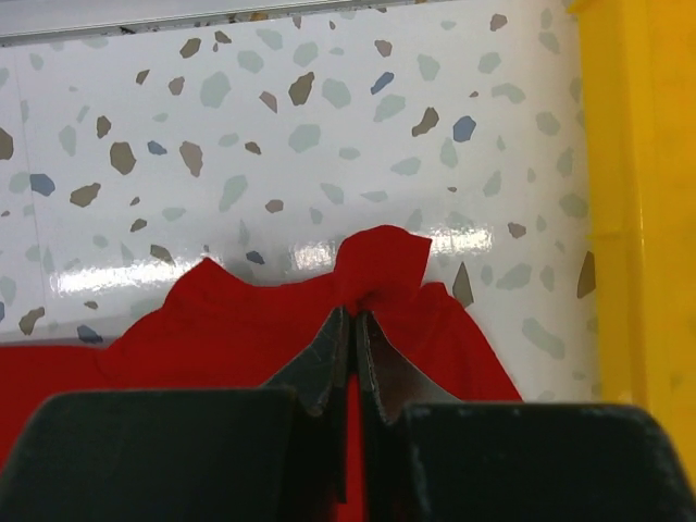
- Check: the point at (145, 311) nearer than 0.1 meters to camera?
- Nope.
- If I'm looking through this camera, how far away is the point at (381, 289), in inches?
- 9.0 inches.
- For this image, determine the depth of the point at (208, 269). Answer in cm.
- 24.1 centimeters.
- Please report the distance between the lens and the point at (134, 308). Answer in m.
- 0.248 meters.
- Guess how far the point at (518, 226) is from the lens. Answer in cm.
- 24.8 centimeters.
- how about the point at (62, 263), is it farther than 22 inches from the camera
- Nope.
